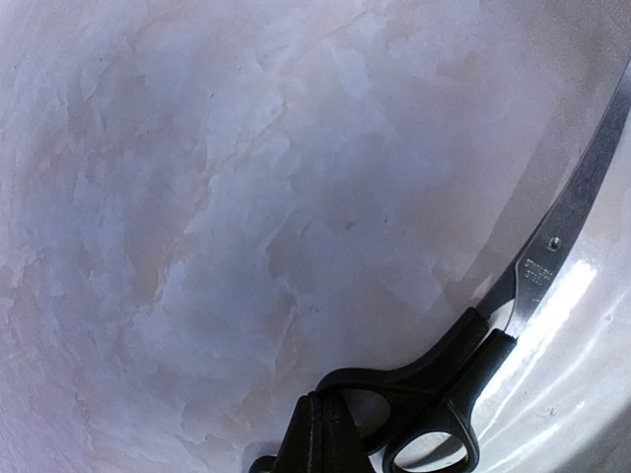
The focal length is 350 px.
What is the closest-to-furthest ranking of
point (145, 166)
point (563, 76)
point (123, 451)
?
point (563, 76)
point (145, 166)
point (123, 451)

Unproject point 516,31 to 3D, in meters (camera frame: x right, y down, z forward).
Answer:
(0.053, -0.055, 0.070)

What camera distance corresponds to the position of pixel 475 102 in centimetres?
7.6

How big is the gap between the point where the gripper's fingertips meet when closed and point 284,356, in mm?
20

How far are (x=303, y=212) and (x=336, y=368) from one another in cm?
4.4

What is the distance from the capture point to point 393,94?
8.0 centimetres

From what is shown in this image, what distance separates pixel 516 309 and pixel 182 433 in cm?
12.0

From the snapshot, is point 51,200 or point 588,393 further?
point 51,200

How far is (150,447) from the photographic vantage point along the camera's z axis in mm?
116

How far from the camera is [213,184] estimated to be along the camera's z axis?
9.2 cm

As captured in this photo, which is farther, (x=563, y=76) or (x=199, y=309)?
(x=199, y=309)

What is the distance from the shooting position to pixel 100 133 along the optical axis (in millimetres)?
97

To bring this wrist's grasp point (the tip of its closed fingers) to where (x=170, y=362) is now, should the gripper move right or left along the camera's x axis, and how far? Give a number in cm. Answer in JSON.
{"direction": "left", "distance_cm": 5.0}

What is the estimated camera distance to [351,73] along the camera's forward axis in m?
0.08

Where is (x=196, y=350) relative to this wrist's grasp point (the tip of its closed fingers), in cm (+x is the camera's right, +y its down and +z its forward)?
(-3.9, -1.5, 0.7)

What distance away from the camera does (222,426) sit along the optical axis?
10.5 centimetres

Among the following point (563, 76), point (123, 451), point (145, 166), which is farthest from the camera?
point (123, 451)

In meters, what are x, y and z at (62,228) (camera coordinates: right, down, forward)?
(-0.095, -0.003, 0.106)

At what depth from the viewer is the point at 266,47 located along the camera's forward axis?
3.28 inches

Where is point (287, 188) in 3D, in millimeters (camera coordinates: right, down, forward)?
(-7, -12, 88)

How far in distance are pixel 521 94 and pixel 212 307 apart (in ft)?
0.34

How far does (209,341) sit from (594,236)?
0.381 ft

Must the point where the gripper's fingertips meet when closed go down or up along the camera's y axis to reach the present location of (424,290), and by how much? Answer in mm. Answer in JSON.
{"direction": "up", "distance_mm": 37}

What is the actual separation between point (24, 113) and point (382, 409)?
0.18 metres

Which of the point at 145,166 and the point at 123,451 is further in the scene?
the point at 123,451

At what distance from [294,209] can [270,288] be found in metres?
0.02

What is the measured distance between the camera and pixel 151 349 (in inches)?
4.15
